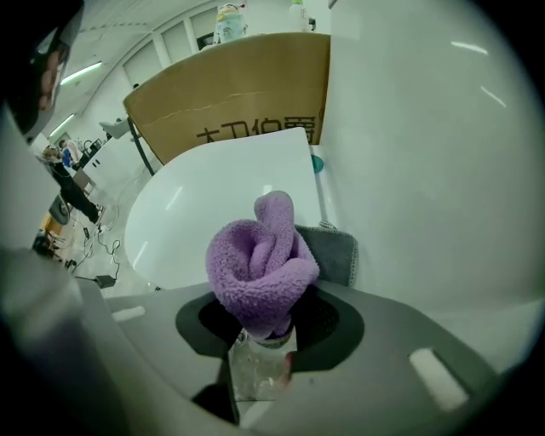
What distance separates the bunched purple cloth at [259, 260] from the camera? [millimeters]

83 mm.

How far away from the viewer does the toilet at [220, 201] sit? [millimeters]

Around 226 mm.

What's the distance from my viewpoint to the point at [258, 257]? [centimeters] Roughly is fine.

8 cm.

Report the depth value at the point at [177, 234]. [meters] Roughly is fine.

Roughly 0.21 m from the viewpoint.

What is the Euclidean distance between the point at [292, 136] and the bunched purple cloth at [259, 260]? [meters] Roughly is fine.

roughly 0.27 m

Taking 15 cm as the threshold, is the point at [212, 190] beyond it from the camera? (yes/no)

yes

